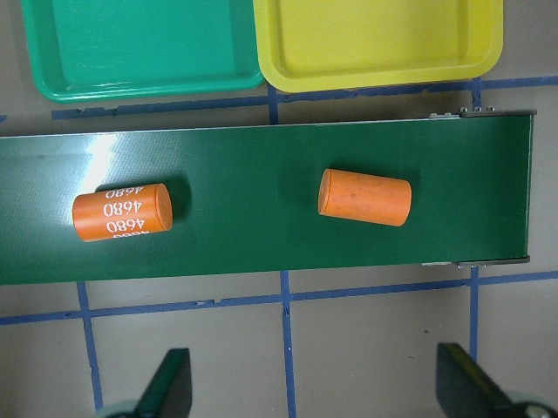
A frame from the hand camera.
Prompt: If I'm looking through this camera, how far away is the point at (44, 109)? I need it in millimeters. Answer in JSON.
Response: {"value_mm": 453}

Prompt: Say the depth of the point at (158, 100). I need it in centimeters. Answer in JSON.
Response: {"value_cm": 45.6}

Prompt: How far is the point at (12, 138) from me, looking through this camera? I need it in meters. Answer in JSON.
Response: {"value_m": 0.393}

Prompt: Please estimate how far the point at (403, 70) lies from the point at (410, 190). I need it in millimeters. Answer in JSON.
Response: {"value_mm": 137}

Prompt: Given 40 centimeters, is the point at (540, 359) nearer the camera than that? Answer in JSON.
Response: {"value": false}

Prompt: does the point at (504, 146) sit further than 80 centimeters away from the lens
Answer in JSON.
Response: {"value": false}

